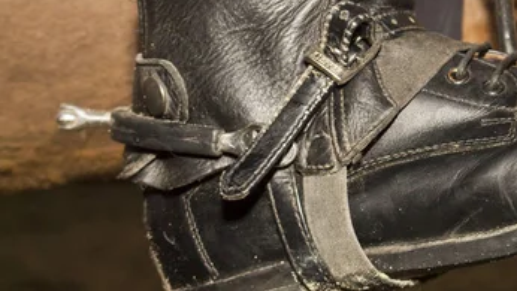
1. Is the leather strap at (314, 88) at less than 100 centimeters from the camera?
Yes
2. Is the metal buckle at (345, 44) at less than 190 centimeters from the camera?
Yes
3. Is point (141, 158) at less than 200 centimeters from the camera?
Yes
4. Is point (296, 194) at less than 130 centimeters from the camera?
Yes
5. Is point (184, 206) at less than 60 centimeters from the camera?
No
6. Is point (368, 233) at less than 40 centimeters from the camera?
No
